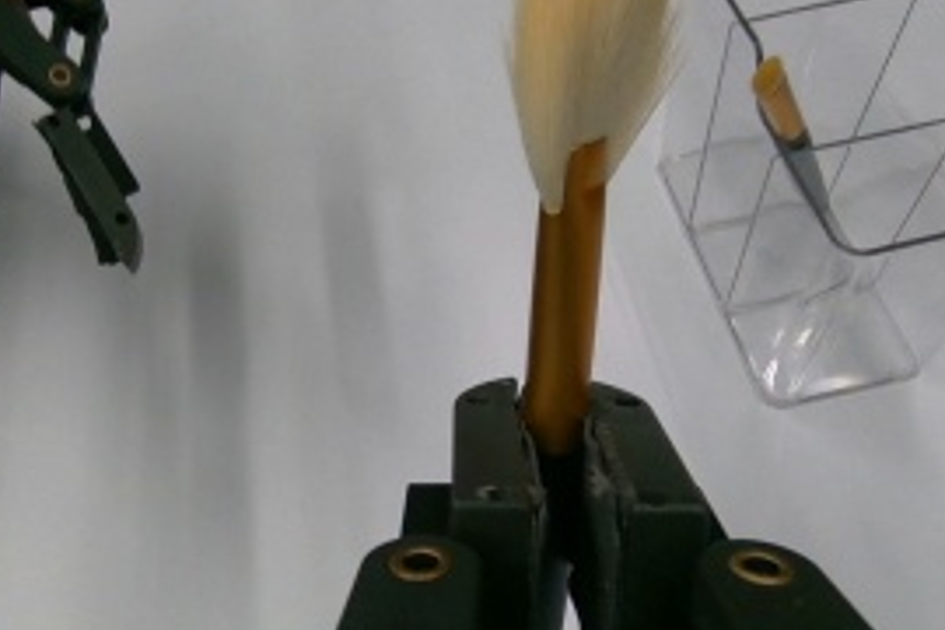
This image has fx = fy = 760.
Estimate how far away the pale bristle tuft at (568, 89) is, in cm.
8.3
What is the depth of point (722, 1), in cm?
22.9
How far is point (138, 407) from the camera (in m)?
0.295
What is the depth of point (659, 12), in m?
0.079
